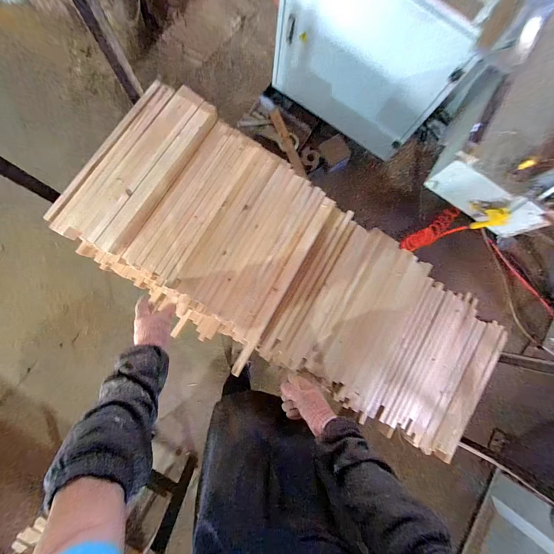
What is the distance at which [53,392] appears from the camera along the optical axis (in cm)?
120.5

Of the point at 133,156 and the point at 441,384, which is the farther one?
the point at 441,384

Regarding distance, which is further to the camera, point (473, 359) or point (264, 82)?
point (264, 82)

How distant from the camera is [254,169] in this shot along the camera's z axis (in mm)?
742

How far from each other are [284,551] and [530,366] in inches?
47.20

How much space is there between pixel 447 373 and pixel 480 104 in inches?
35.19

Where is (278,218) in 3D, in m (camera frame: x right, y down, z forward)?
(0.003, -0.174, 0.728)

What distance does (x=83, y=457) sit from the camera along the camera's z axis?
31.0cm

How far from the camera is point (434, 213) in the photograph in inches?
56.54

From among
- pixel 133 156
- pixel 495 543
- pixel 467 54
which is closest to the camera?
pixel 133 156

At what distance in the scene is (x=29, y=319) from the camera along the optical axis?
3.924 feet

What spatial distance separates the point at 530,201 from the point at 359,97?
2.887 feet

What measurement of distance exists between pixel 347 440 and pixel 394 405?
1.453 feet

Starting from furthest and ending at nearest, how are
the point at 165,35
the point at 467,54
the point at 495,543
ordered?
the point at 165,35
the point at 495,543
the point at 467,54

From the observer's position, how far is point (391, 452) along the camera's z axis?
126.6 cm

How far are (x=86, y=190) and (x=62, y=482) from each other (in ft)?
2.02

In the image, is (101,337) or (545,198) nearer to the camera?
(545,198)

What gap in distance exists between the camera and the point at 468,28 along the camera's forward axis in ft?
2.53

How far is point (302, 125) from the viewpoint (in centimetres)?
136.5

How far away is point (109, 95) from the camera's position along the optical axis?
1.40 metres

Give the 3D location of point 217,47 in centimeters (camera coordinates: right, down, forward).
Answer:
(-36.7, -140.8, 149.8)

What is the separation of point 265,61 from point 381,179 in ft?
3.39

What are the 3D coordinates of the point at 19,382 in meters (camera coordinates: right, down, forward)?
(-1.216, 0.499, 1.155)
